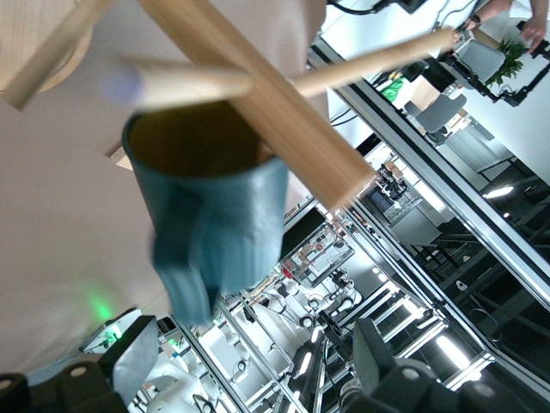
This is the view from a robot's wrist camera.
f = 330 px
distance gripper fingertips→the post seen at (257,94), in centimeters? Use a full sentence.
The separation between the fingertips and the post seen at (257,94) measures 11.3 cm.

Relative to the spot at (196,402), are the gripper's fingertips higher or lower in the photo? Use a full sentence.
In the photo, the gripper's fingertips appear higher than the spot at (196,402).

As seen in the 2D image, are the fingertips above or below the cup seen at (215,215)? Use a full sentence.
The fingertips appear below the cup seen at (215,215) in the 2D image.

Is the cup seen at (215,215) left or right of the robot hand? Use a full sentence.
The cup seen at (215,215) lies to the gripper's left.

